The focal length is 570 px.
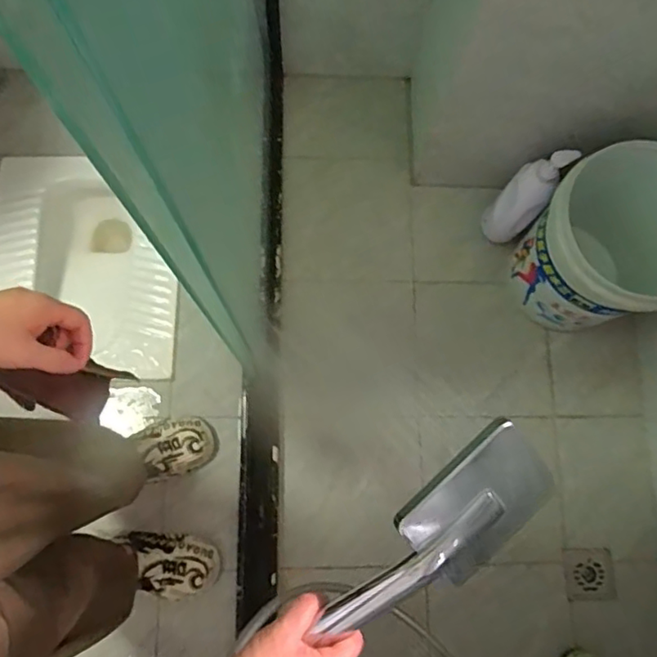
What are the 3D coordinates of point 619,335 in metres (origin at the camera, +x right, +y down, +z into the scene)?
(0.577, 0.014, 1.133)

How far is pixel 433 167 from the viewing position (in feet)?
3.770

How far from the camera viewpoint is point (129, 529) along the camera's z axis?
1026 mm

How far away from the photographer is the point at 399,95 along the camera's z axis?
1.195m

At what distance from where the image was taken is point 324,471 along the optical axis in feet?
3.633

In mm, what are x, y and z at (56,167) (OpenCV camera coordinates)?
(-556, -330, 1166)

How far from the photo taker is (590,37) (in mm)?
806

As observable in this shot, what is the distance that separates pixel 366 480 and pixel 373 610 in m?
0.710

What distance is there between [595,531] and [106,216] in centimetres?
117.3

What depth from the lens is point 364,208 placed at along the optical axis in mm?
1175

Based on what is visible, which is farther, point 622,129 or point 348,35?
point 348,35

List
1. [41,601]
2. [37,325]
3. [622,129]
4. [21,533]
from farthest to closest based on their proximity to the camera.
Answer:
[622,129]
[41,601]
[21,533]
[37,325]

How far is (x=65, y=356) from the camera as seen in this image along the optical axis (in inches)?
17.73

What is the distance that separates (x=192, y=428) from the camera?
105.0 centimetres

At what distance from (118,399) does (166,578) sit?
33.8 centimetres

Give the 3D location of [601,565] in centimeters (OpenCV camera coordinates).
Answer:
(48.5, 42.1, 101.1)

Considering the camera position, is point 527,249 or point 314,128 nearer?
point 527,249

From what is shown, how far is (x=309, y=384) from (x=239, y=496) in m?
0.248

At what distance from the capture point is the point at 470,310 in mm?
1139

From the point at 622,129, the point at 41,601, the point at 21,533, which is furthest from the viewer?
the point at 622,129

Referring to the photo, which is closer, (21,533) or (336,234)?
(21,533)

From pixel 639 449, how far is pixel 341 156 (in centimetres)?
81.4

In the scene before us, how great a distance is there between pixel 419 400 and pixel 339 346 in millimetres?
191
